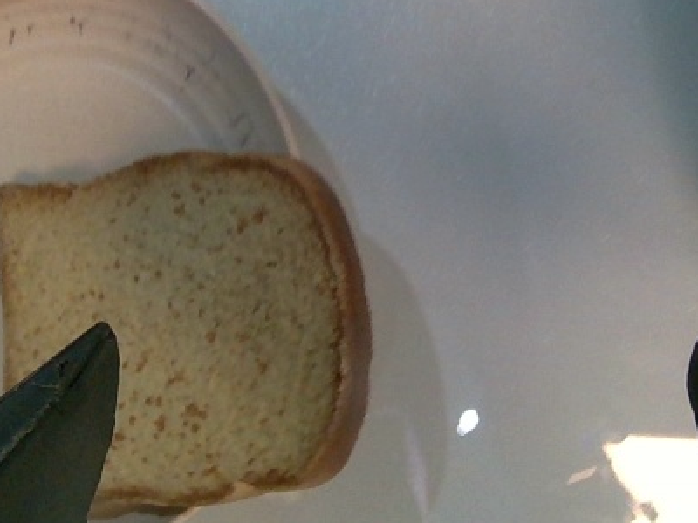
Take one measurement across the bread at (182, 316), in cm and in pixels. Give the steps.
Actual span ≈ 10.7 cm
Opposite edges: (159, 156), (209, 502)
Apparent span = sqrt((209 - 159)^2 + (502 - 156)^2) = 350 px
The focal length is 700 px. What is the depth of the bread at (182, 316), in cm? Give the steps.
Depth = focal length * actual span / apparent span = 700 * 10.7 / 350 = 21.4 cm
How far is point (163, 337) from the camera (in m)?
0.217
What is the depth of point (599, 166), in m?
0.243
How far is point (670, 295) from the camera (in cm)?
23.5
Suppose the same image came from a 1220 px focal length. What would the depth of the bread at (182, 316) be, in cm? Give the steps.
Depth = focal length * actual span / apparent span = 1220 * 10.7 / 350 = 37.3 cm
